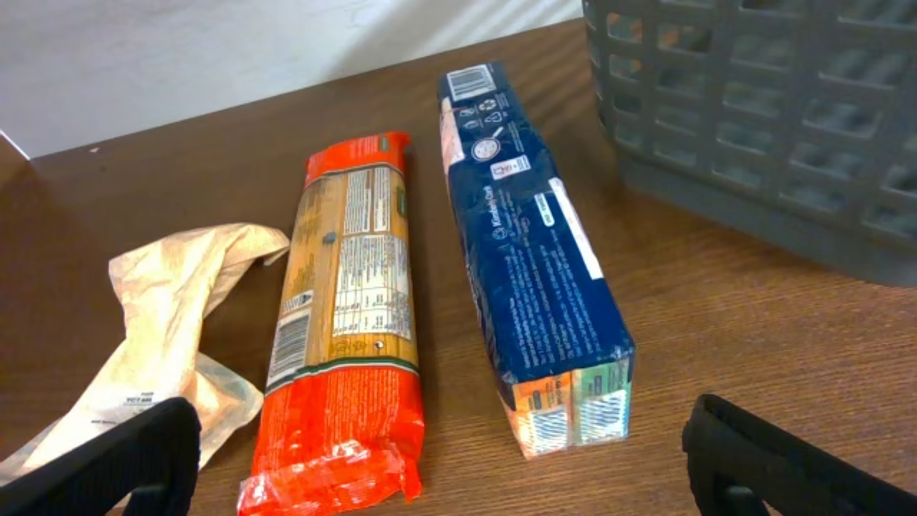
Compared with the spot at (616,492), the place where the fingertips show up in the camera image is higher.
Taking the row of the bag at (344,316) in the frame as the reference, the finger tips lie below it.
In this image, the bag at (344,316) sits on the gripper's left.
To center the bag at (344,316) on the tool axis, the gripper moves 0.07 m left and 0.07 m down.
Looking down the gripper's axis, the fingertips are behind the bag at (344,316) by 0.15 m.
